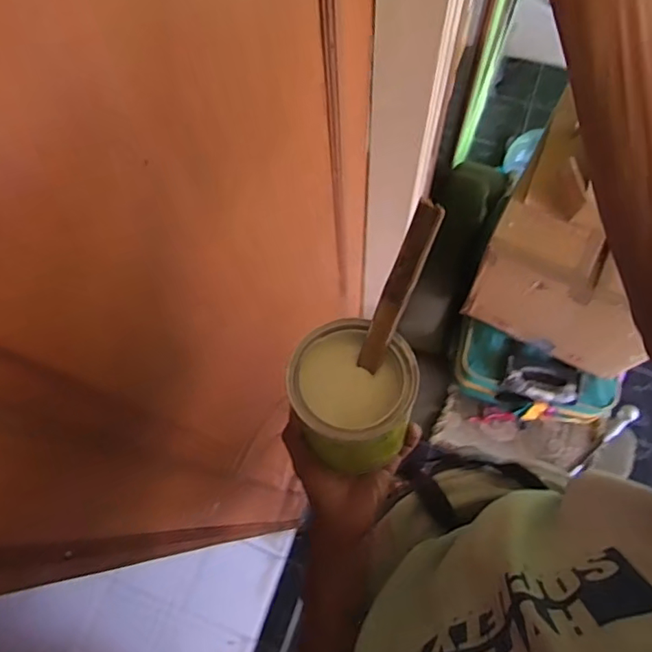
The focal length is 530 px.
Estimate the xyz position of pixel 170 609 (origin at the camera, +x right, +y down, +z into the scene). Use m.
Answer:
(-0.641, 1.167, 2.189)

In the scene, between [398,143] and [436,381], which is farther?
[436,381]

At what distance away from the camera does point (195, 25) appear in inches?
13.71

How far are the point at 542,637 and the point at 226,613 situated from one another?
2168mm

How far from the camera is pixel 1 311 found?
27.4 centimetres

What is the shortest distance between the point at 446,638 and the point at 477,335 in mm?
1224

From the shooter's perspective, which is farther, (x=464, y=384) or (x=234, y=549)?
(x=234, y=549)

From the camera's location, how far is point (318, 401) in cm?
43.8

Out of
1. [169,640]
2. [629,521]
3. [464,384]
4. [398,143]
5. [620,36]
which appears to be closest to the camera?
[620,36]

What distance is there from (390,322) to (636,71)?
22.9cm

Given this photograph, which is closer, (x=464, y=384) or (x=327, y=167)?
(x=327, y=167)

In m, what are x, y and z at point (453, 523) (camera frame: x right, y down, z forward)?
(0.120, 0.185, 0.499)

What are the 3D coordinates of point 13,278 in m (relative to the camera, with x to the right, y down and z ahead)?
(-0.160, -0.024, 0.272)

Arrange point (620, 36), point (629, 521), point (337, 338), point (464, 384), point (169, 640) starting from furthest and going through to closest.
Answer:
point (169, 640) > point (464, 384) > point (337, 338) > point (629, 521) > point (620, 36)

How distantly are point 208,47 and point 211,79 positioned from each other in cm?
2.3

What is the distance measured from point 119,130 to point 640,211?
32.2 centimetres

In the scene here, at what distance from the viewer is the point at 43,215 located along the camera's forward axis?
272 mm

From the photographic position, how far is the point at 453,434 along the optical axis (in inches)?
63.45

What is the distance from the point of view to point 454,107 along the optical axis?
59.60 inches

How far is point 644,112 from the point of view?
11.83 inches

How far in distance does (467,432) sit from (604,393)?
38.8 centimetres

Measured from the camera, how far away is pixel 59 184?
0.277 metres

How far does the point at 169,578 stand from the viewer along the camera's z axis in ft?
7.281
